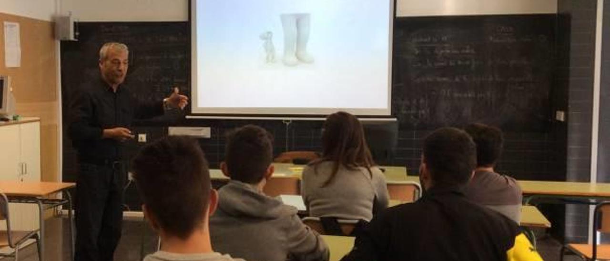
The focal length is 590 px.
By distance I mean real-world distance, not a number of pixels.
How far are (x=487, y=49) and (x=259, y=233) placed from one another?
430cm

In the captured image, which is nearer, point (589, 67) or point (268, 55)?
point (589, 67)

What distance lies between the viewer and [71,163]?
628 centimetres

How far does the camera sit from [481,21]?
5.52 meters

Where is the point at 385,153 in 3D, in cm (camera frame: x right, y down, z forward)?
(64, 18, 466)

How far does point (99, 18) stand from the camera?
20.1ft

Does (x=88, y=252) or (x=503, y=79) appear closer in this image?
(x=88, y=252)

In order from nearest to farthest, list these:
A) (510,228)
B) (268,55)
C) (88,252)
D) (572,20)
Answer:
(510,228) < (88,252) < (572,20) < (268,55)

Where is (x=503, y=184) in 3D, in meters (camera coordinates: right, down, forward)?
(0.86, 0.23, 2.55)

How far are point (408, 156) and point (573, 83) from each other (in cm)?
161

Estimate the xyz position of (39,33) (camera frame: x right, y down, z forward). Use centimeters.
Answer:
(-263, -97, 584)

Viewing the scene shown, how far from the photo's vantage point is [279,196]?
3576mm

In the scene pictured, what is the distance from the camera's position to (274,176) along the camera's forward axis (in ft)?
12.5

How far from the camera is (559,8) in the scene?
5316 mm

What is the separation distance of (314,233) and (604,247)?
7.14ft

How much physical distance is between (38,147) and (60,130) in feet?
2.69

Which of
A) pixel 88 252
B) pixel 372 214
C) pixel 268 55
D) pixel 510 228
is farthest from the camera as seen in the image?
pixel 268 55

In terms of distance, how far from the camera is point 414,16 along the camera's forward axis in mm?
5617

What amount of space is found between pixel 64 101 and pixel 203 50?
1.61 metres

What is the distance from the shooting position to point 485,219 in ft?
5.50

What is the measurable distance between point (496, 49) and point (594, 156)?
50.7 inches

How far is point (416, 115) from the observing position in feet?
18.7

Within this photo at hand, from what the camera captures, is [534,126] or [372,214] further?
[534,126]
